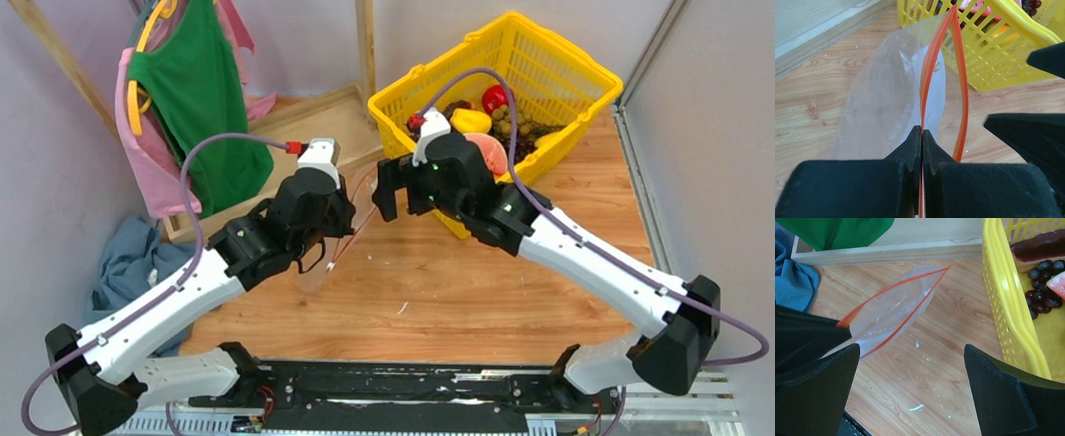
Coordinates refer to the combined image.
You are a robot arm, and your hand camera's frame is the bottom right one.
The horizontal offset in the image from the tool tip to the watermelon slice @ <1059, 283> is 24 cm to the right.
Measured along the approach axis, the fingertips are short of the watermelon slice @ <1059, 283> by 16 cm.
